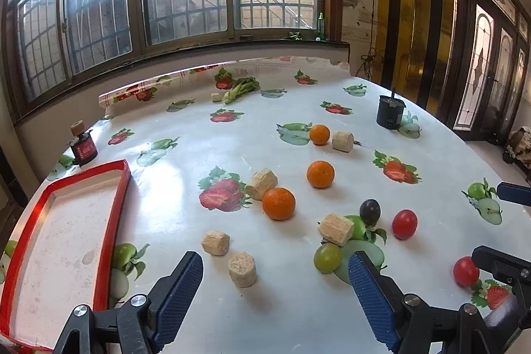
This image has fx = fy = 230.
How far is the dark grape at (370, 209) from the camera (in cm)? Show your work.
Actual span ~ 3.2 cm
Edge pixels: (370, 198), (370, 227)
Span in the image = 227 - 198 = 29 px
Distance = focal length * actual span / span in the image = 230 * 3.2 / 29 = 25.4 cm
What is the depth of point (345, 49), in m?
1.28
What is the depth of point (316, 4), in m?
1.12
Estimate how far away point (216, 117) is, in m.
0.47
